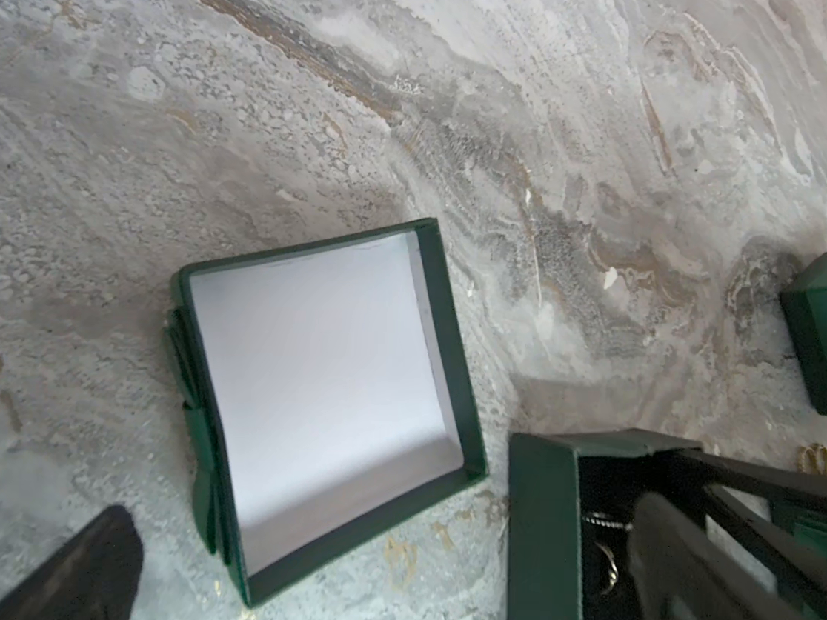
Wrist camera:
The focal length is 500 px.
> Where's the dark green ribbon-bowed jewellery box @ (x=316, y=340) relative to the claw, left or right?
I'm going with left.
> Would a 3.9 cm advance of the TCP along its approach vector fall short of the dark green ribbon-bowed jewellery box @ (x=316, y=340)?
Yes
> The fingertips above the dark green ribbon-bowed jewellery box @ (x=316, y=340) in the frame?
No.
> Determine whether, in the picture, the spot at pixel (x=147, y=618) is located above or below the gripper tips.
In the picture, the spot at pixel (x=147, y=618) is below the gripper tips.
